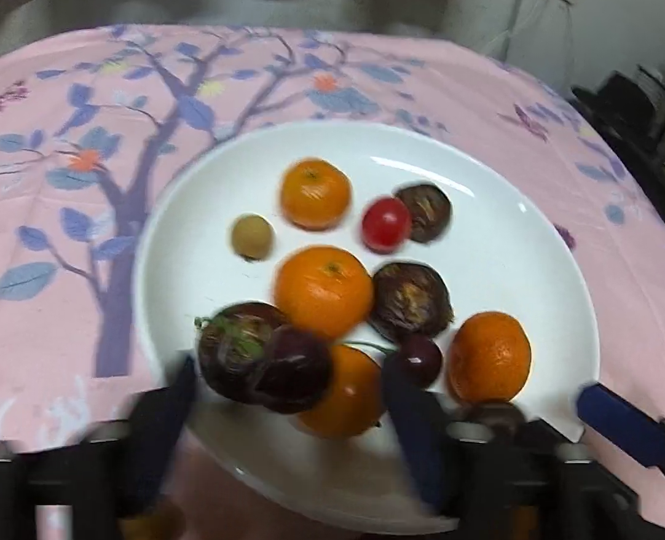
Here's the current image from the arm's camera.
Input: Can you tell how far the white oval plate seen at (527,230) is from the camera in inches? Tell me briefly.
Output: 9.5 in.
Input: How do the dark cherry seen at (296,375) and the small tan longan seen at (251,236) compare, which is closer to the camera? Tell me briefly.
Output: The dark cherry is closer to the camera.
Input: For my depth test, please say which of the dark wrinkled passion fruit seen at (232,347) and the red cherry tomato seen at (385,224) is the farther object. Tell me briefly.
Output: It would be the red cherry tomato.
Input: Compared with the point at (210,281), is the brown passion fruit seen at (423,212) closer to the camera? Return a boolean.
Output: False
